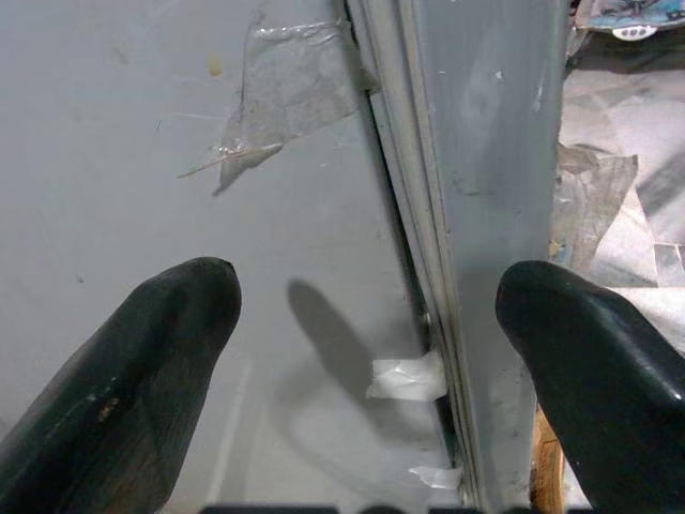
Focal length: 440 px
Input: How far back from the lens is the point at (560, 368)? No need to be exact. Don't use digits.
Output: eight centimetres
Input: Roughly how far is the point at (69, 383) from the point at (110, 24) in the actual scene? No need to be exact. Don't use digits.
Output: eight centimetres
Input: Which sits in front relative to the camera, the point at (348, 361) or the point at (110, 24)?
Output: the point at (110, 24)
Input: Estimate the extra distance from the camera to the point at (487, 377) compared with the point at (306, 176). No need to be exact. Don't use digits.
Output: three centimetres
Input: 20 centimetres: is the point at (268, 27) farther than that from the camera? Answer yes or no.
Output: no
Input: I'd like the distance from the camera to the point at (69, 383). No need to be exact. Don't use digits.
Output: six centimetres
